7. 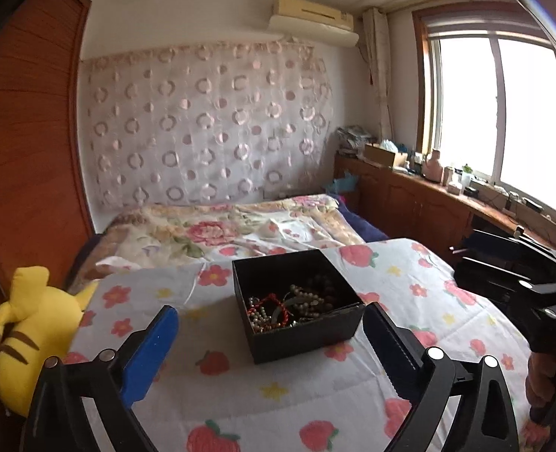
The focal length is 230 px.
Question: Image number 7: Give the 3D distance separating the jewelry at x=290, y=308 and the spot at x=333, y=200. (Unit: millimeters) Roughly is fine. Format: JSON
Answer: {"answer_mm": 1228}

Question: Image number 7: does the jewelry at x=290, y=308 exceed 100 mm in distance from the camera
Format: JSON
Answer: {"answer": true}

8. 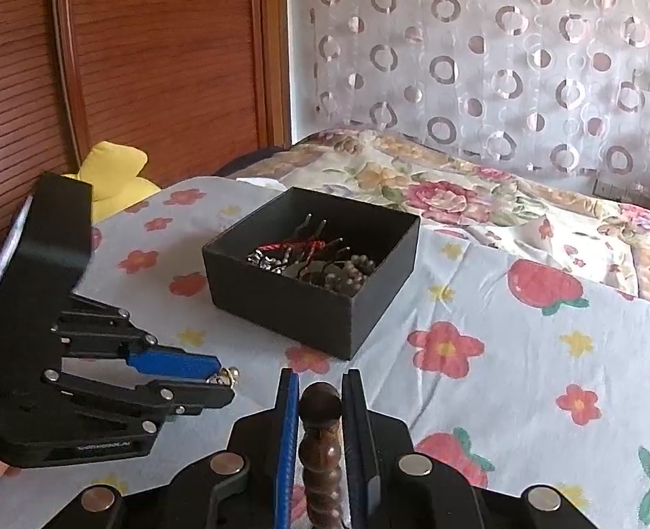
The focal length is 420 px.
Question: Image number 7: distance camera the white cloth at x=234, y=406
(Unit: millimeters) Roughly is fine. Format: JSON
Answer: {"answer_mm": 166}

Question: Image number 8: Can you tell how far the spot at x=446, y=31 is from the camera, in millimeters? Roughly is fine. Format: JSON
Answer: {"answer_mm": 1758}

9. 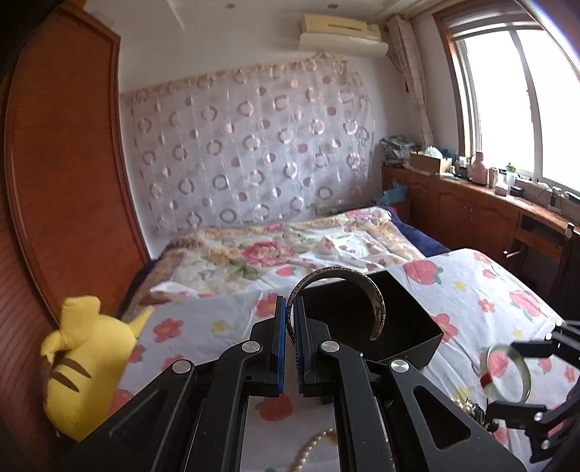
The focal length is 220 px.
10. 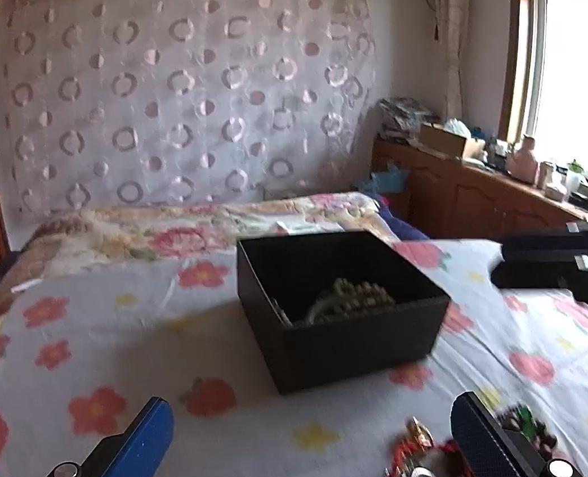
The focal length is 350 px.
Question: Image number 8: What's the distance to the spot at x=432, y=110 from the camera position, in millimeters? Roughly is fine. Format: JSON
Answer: {"answer_mm": 2012}

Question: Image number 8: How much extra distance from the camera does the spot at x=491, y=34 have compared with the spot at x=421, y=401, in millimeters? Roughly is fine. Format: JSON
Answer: {"answer_mm": 1405}

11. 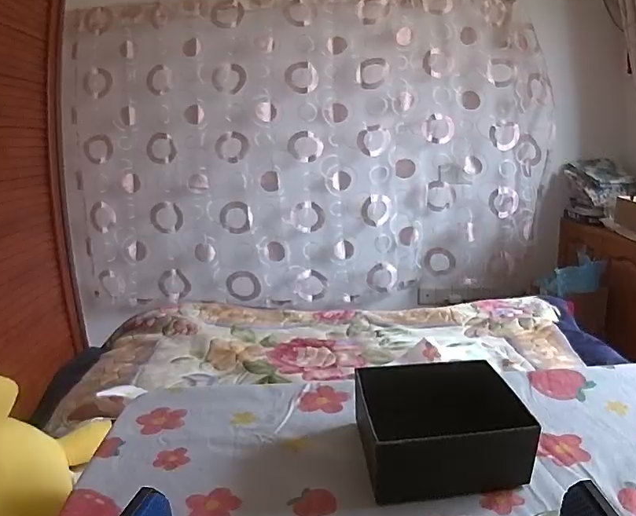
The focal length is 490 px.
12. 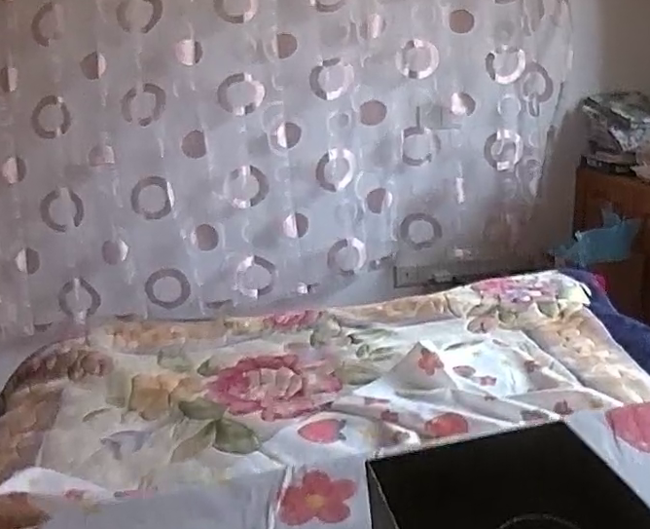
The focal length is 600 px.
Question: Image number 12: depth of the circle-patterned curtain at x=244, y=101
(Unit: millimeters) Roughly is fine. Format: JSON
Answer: {"answer_mm": 1986}

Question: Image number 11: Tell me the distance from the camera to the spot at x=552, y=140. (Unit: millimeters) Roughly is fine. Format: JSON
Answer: {"answer_mm": 2164}

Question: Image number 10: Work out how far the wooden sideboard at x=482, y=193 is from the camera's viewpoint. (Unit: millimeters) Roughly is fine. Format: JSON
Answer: {"answer_mm": 1491}

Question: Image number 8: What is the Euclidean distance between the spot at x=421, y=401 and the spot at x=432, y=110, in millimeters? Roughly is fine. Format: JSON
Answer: {"answer_mm": 2028}

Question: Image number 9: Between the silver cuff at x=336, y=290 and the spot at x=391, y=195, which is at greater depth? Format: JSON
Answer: {"answer": "spot at x=391, y=195"}

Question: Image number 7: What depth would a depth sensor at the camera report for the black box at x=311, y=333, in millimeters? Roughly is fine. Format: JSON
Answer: {"answer_mm": 214}

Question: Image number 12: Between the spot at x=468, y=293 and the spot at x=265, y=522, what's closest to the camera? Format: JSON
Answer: {"answer": "spot at x=265, y=522"}

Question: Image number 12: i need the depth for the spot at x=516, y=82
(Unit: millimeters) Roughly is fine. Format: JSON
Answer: {"answer_mm": 2090}

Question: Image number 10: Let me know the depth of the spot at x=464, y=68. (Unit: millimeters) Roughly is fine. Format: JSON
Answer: {"answer_mm": 1903}

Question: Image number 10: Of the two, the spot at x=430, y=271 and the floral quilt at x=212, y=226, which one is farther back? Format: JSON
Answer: {"answer": "floral quilt at x=212, y=226"}

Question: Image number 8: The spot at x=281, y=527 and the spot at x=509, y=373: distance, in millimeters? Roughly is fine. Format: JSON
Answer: {"answer_mm": 244}

